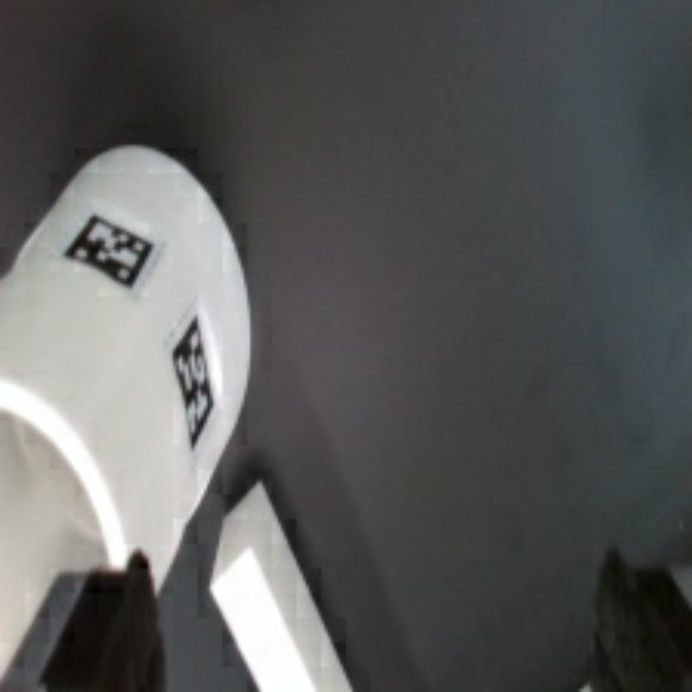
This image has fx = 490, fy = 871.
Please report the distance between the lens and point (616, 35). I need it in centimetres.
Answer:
Looks like 20.0 cm.
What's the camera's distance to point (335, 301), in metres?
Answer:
Depth: 0.215 m.
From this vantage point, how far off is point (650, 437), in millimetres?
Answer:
Around 237 mm.
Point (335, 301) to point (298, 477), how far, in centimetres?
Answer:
Roughly 5.2 cm.
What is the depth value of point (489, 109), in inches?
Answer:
Maybe 8.0 in.
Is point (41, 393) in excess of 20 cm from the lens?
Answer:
No
